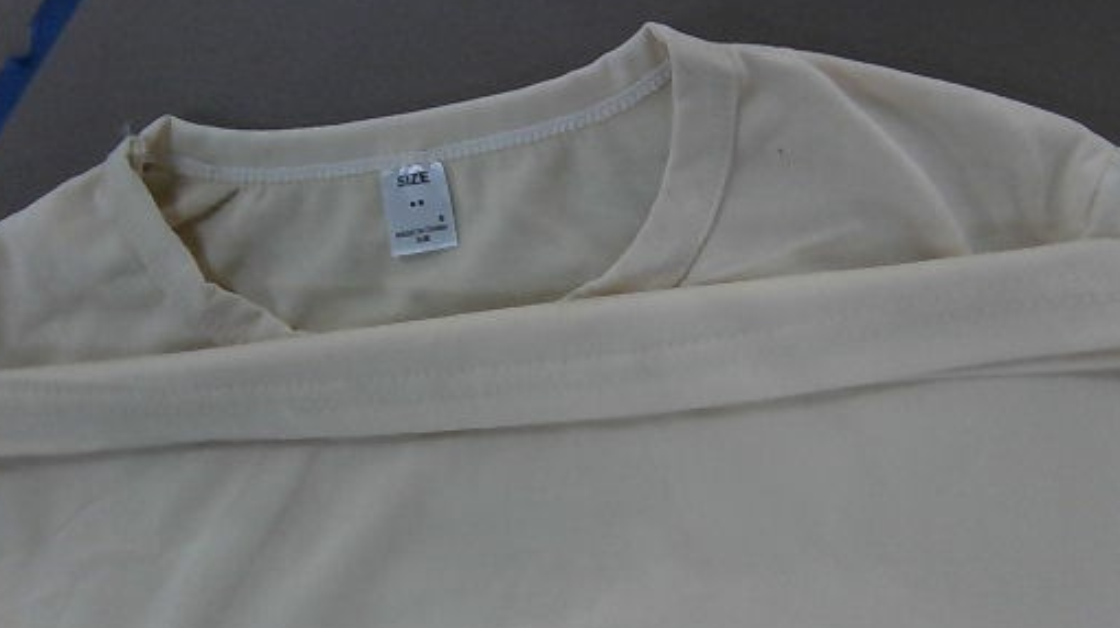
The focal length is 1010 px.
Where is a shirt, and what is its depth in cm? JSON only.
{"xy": [697, 427], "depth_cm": 30.8}
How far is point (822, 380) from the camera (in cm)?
29.8
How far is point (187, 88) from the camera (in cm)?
31.2
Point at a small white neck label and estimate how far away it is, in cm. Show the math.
Position in the image: (420, 218)
Edges: (410, 164), (424, 251)
Size in the image = sqrt((424 - 410)^2 + (251 - 164)^2) = 88 px
Real size ≈ 2.7 cm
Distance from the camera = focal length * real size / size in the image = 1010 * 2.7 / 88 = 31.0 cm
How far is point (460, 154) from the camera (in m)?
0.31
